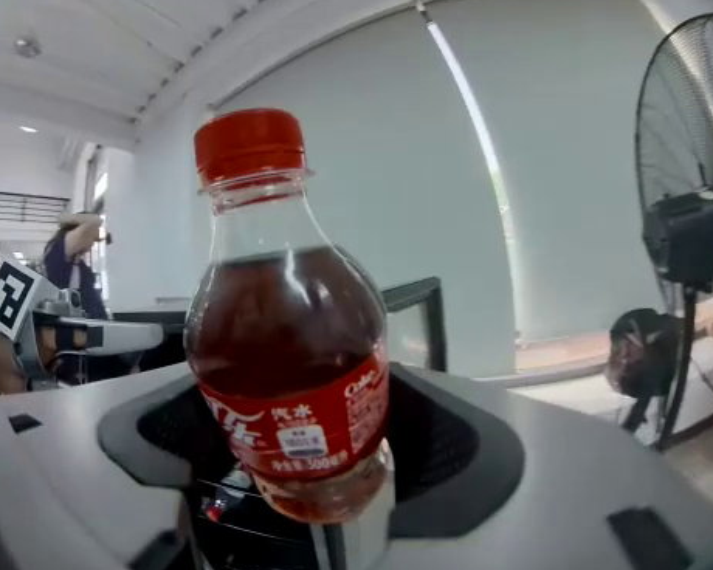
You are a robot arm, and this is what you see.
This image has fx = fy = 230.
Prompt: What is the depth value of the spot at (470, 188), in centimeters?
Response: 98.2 cm

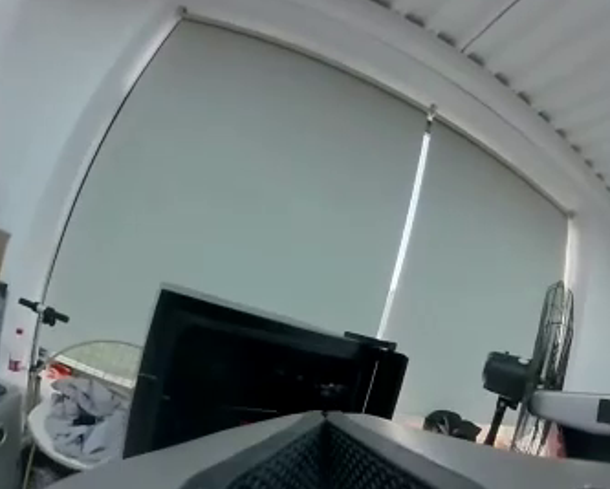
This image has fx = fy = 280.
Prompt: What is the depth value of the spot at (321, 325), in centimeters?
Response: 137.5 cm

